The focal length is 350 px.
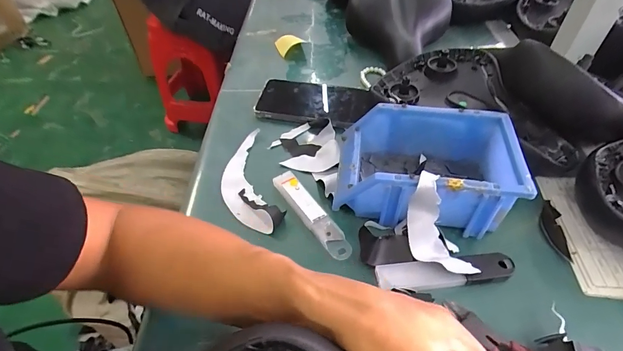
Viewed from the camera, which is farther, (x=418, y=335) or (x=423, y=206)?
(x=423, y=206)

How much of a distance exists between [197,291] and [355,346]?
0.125 metres

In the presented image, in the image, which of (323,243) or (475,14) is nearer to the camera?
(323,243)

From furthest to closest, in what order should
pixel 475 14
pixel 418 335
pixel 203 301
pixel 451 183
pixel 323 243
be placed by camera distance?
pixel 475 14 > pixel 323 243 > pixel 451 183 > pixel 203 301 > pixel 418 335

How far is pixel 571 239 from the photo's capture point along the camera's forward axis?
1.175 feet

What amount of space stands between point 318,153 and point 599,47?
1.382 feet

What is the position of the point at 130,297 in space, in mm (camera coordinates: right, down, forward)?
(-144, 97, 276)

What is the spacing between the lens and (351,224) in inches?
14.85

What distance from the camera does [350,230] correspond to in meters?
0.370

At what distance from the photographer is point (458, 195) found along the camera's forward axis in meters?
0.330

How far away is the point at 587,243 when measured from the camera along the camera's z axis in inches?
14.00

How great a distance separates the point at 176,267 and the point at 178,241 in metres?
0.019

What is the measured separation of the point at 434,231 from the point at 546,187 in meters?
0.173

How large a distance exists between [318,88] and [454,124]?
0.702 ft

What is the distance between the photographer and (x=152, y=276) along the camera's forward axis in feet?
0.866

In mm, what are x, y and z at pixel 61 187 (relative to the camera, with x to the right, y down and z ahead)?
(-174, 9, 242)

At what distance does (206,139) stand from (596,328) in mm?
485

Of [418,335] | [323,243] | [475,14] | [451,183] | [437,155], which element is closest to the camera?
[418,335]

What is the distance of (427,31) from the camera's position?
636 mm

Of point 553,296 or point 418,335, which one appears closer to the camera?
point 418,335

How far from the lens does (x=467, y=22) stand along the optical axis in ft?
2.414

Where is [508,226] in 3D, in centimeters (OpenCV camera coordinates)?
(20.9, 5.4, 36.9)

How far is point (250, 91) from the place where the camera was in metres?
0.565
